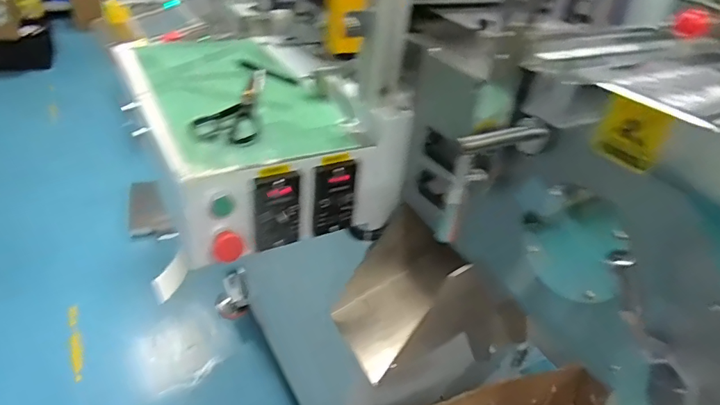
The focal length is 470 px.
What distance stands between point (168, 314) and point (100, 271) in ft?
1.012

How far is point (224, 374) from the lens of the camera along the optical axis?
148.6 cm

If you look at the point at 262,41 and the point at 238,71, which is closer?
the point at 238,71

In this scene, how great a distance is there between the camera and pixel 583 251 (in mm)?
438

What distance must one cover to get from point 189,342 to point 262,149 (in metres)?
1.126

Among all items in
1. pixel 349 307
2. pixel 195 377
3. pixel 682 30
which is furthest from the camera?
pixel 195 377

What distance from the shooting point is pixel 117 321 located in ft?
5.043

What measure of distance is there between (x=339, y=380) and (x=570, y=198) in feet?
3.081

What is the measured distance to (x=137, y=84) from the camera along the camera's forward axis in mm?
699

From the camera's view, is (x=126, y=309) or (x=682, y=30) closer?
(x=682, y=30)

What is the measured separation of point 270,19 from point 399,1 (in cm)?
44.8

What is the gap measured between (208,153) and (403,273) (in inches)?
13.35

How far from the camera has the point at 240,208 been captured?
55.5 centimetres

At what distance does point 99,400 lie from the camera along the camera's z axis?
4.413ft

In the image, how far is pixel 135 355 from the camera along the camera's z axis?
4.761 feet

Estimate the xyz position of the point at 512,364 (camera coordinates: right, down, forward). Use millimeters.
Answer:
(426, 452, 1307)

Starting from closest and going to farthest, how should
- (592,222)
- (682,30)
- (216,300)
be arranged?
(592,222) → (682,30) → (216,300)

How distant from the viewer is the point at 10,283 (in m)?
1.592

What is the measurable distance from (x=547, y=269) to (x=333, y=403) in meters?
0.880

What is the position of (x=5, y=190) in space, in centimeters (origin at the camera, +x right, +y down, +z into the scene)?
(-158.8, -5.5, 209.8)

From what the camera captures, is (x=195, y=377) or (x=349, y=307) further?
(x=195, y=377)

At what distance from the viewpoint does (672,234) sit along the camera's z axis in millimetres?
368

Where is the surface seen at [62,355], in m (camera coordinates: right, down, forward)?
(-0.901, 0.463, 1.414)
